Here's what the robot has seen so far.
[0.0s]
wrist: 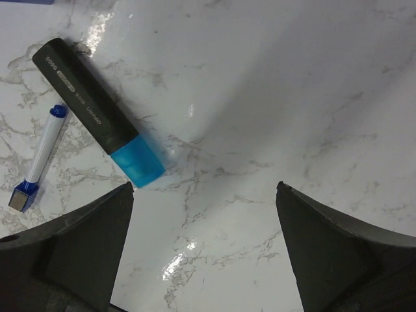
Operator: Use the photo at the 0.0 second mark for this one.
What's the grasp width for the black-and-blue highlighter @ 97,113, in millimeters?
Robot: I'd put it at 25 mm.
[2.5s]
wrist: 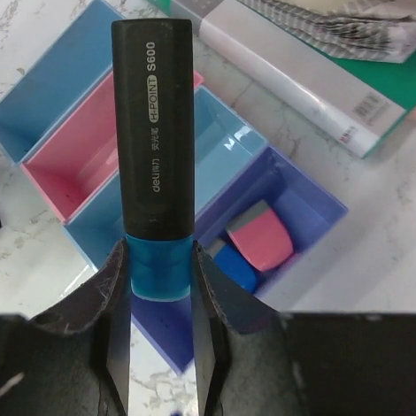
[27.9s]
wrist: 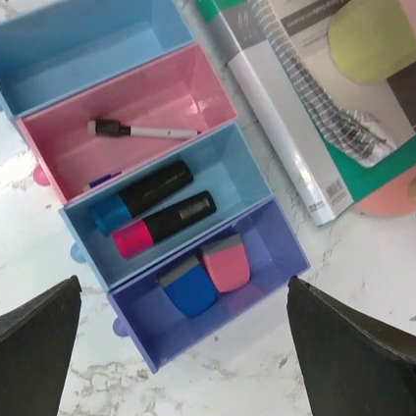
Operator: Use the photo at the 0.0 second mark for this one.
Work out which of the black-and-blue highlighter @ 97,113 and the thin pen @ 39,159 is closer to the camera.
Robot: It looks like the black-and-blue highlighter is nearer.
